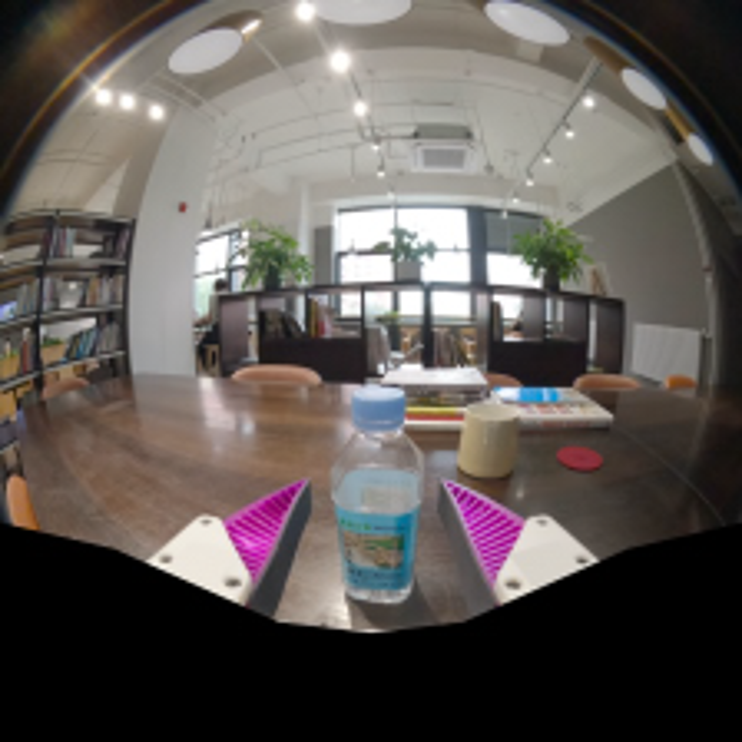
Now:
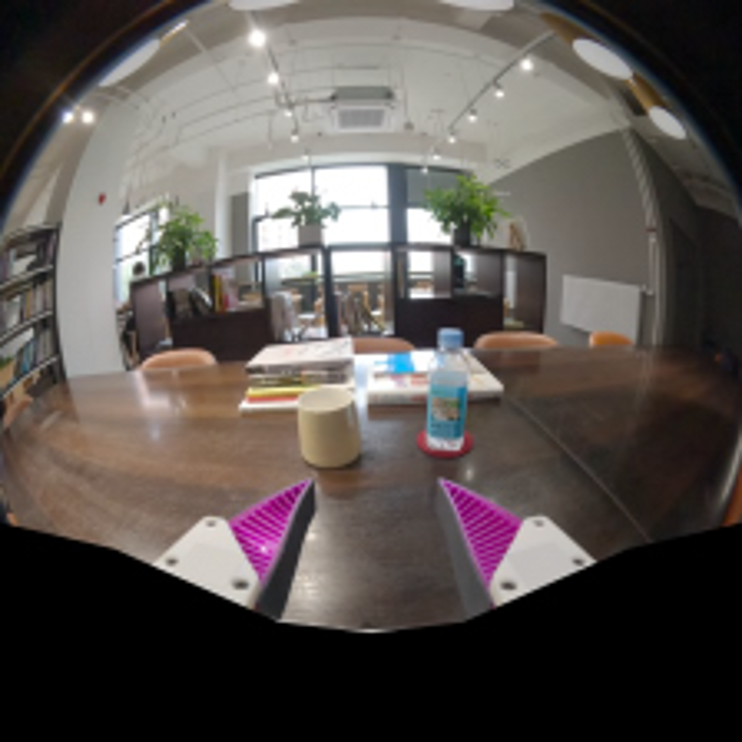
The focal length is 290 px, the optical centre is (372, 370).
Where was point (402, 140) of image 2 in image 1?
[482, 183]
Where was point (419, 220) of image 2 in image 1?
[498, 265]
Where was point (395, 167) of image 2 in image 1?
[475, 210]
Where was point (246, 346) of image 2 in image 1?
[341, 373]
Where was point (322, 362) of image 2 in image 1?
[460, 386]
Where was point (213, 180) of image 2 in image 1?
[297, 210]
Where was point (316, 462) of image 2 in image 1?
[478, 472]
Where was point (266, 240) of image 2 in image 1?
[349, 276]
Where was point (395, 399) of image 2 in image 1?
[528, 424]
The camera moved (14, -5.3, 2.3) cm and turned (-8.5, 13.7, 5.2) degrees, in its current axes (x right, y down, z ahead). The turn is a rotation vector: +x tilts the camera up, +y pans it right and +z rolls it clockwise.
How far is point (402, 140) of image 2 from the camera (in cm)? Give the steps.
In image 1: (482, 183)
Lens distortion: too large to triangulate
Depth ≈ 449.8 cm
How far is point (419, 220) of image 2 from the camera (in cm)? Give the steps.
In image 1: (498, 265)
Lens distortion: too large to triangulate
Depth ≈ 557.4 cm
